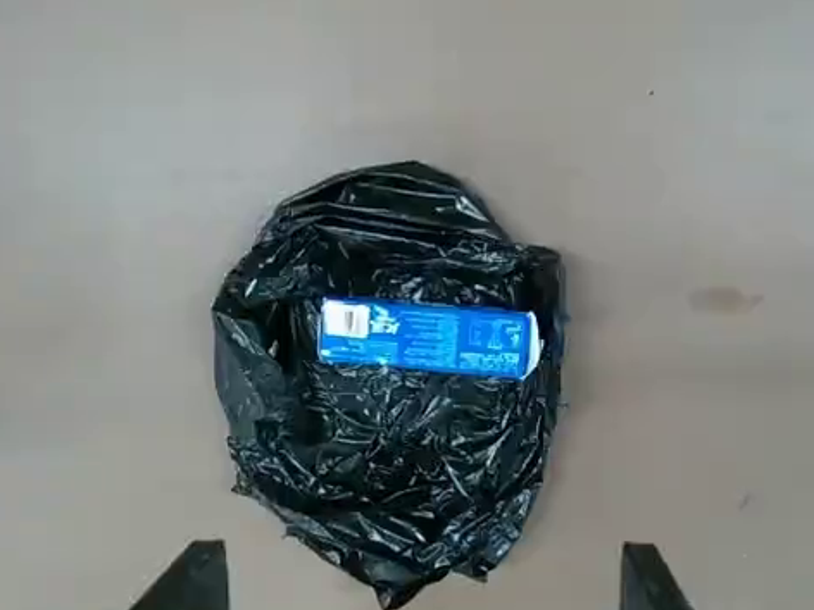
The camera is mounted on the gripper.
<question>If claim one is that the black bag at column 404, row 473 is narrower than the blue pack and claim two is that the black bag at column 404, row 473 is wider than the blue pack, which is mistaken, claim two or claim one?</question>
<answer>claim one</answer>
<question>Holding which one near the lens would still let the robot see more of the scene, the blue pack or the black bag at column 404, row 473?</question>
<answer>the blue pack</answer>
